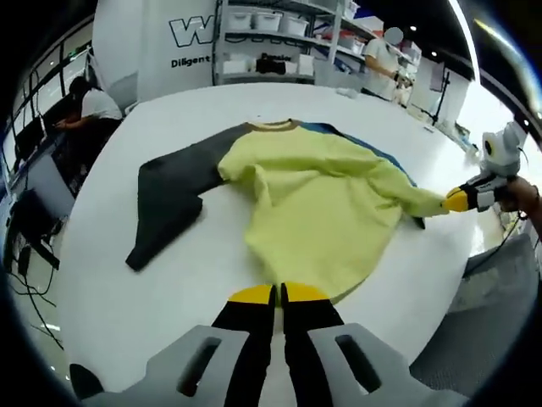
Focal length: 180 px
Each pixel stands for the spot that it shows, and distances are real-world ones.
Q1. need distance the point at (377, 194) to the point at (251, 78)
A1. 245.2 centimetres.

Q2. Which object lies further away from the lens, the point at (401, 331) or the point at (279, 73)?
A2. The point at (279, 73).

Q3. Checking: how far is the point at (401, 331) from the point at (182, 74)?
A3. 275.6 centimetres.

